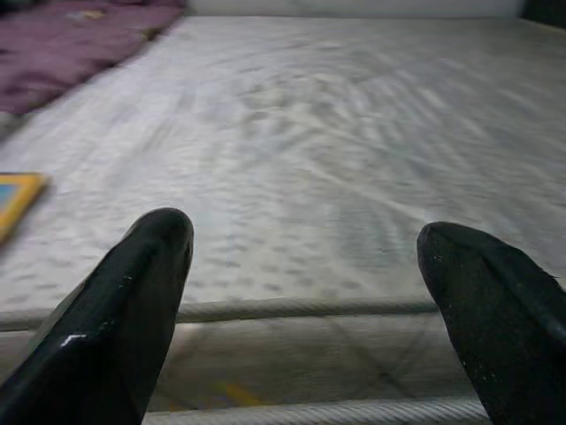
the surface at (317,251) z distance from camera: 277 millimetres
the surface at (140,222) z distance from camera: 90 millimetres
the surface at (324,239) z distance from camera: 288 millimetres
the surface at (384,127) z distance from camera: 473 millimetres
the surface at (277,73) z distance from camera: 674 millimetres
